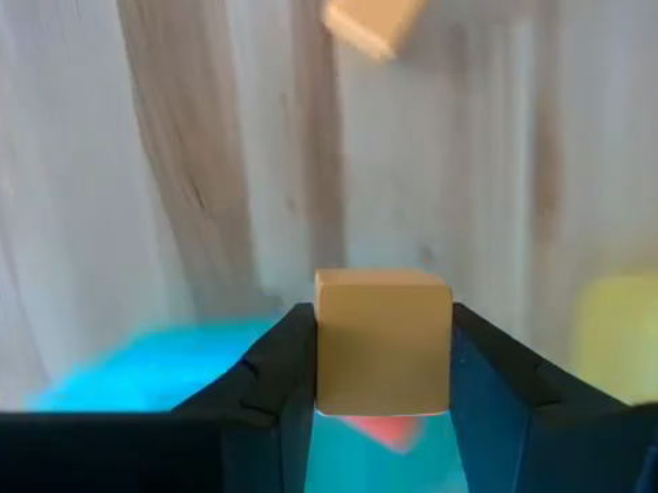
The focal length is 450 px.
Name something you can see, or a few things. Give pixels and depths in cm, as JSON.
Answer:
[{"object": "green tray", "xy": [158, 367], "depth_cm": 16.8}, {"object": "orange block", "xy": [383, 340], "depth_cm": 9.6}]

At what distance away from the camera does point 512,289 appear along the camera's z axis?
0.223 metres

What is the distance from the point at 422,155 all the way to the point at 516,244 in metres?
0.065

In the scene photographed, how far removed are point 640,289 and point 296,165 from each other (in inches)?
6.62

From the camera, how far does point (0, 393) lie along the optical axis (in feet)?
0.721

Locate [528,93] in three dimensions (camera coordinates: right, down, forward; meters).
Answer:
(0.092, -0.070, 0.201)

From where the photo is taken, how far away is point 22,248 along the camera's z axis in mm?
204

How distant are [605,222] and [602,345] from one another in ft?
0.200

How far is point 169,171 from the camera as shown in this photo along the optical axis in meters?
0.200

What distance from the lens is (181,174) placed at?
0.659 feet

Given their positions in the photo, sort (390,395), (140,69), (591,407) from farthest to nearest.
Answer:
1. (140,69)
2. (390,395)
3. (591,407)

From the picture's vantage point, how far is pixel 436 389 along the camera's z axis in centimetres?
9.5

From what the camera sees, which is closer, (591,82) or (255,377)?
(255,377)

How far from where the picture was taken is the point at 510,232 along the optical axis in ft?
0.708

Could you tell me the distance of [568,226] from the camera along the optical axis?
216 millimetres

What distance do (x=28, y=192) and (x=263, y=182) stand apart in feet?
0.342

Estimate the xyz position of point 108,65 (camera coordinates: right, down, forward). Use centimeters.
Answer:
(-9.3, -7.7, 18.9)

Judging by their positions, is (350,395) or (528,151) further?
(528,151)
